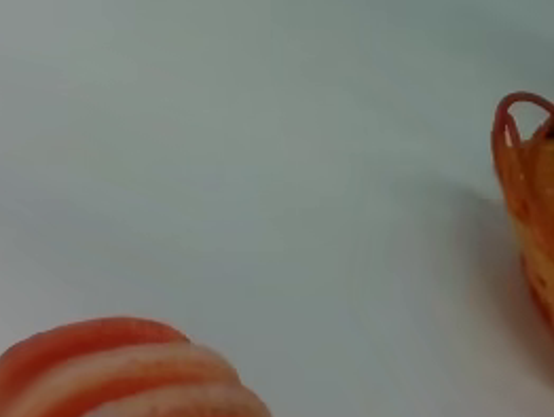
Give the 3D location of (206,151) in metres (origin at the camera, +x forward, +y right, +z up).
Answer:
(0.462, -0.025, 0.021)

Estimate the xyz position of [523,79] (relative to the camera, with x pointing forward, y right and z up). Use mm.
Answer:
(611, 118, 62)

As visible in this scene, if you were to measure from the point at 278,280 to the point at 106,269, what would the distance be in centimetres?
5.2

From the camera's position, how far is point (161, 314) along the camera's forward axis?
1.182ft

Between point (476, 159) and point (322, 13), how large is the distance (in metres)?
0.159

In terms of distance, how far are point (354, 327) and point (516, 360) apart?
4.9cm

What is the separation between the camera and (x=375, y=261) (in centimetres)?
41.5

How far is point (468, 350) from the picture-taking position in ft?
1.243

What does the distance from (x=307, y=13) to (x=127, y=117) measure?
7.26 inches

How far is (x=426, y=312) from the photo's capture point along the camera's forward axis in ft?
1.287

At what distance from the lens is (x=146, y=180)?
1.410 ft

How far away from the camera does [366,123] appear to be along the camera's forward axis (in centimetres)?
51.9

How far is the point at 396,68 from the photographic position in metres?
0.587

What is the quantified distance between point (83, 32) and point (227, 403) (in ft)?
1.029

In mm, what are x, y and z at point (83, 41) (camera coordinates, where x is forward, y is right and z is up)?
(532, -80, 69)

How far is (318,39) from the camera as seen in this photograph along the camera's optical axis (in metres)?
0.601

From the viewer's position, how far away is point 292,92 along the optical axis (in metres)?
0.532

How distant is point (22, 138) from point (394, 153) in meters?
0.144
